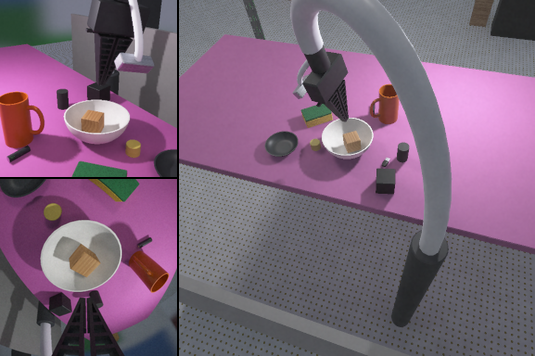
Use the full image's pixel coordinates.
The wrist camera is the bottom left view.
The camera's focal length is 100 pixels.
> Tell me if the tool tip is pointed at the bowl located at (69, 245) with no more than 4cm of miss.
no
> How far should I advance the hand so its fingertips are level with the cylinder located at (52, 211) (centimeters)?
I'd say 8.3cm.
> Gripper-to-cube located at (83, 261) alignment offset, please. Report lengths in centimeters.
0.3cm left and 1.9cm up, roughly.
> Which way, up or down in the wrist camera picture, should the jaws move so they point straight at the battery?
Shift up.
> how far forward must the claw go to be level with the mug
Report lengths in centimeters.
Approximately 9.1cm.
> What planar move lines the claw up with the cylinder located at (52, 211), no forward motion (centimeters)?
5.5cm left and 11.2cm up.
